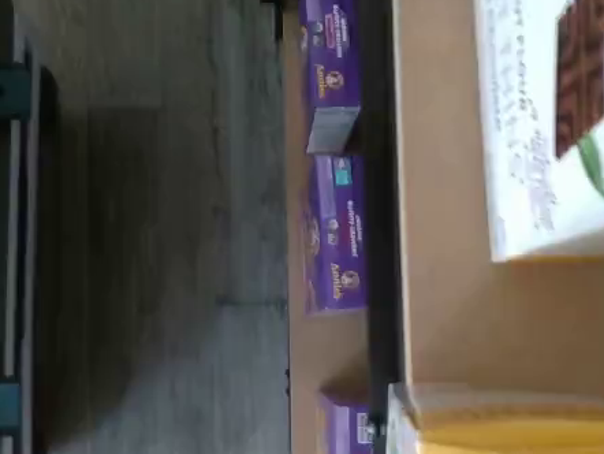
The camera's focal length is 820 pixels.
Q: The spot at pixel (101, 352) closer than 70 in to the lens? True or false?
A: true
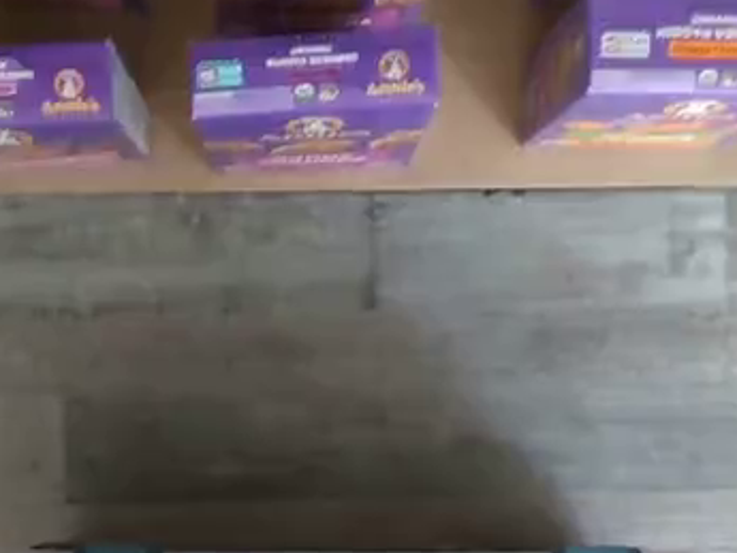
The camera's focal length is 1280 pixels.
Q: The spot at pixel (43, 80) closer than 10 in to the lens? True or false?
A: false
